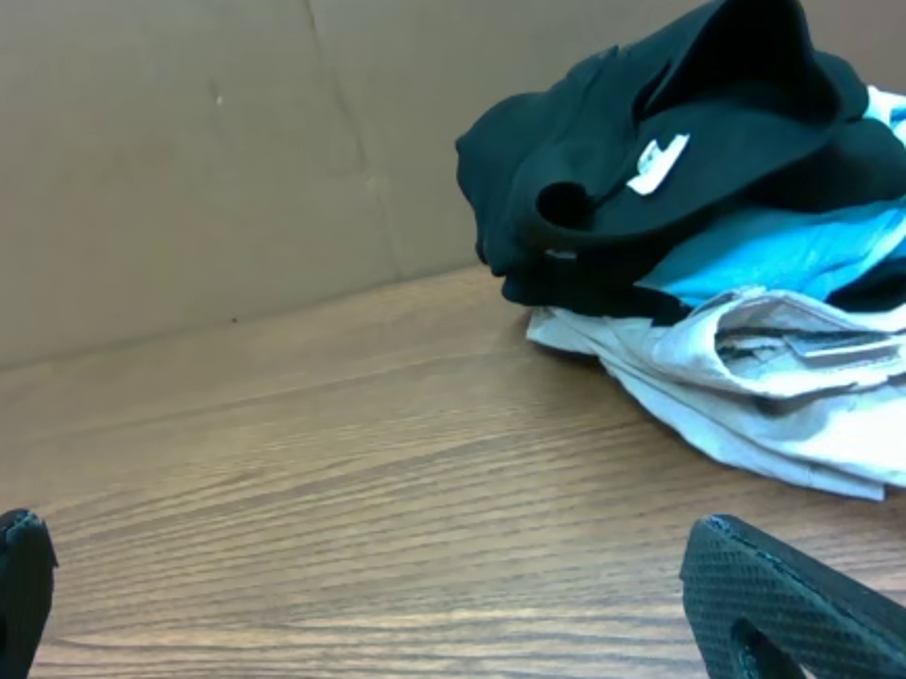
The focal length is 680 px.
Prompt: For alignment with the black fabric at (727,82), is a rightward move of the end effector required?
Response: Yes

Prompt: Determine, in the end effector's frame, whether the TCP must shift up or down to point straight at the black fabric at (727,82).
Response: Up

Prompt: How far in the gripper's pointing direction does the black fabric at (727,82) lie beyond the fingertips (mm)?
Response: About 251 millimeters

